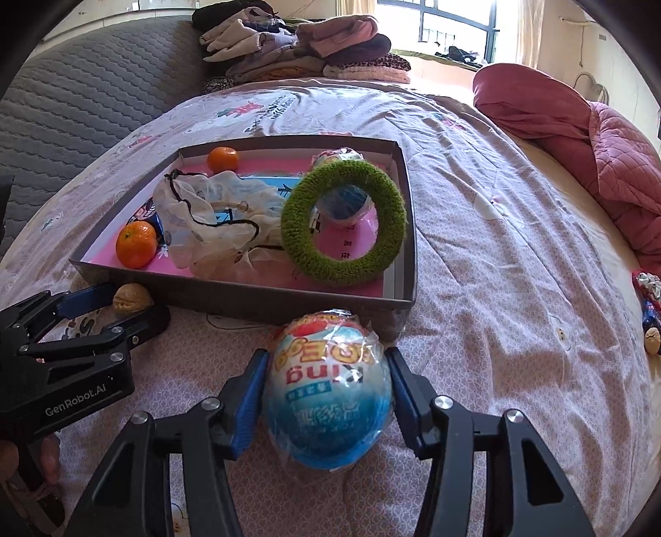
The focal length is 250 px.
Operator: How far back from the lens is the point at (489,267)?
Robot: around 16.7 cm
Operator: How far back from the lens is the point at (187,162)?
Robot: around 28.8 cm
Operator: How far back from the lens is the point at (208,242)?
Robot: around 12.3 cm
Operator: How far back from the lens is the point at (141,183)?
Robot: around 23.1 cm
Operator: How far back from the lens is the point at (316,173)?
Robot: around 13.5 cm
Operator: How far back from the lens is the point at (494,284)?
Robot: around 15.6 cm
